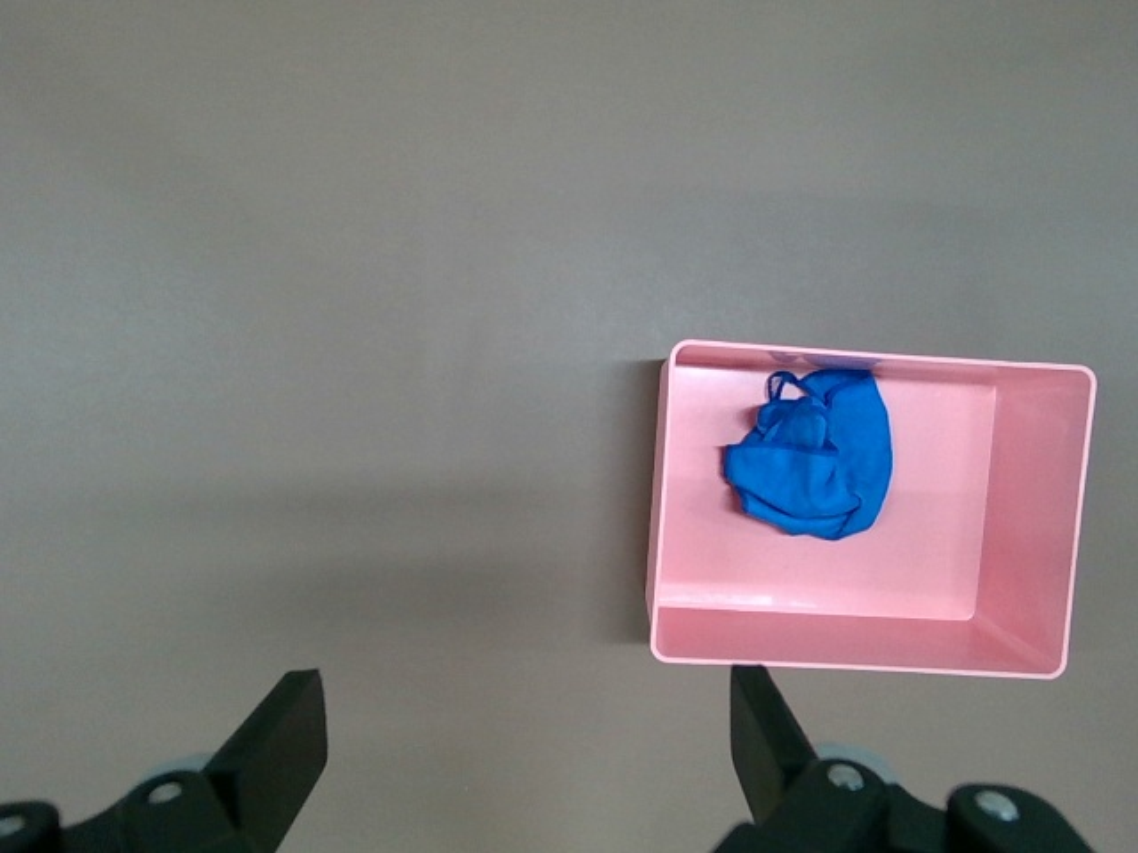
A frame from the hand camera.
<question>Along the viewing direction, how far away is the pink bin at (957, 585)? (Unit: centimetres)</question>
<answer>Roughly 62.6 cm.</answer>
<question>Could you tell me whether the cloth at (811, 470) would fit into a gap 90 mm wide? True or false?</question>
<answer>false</answer>
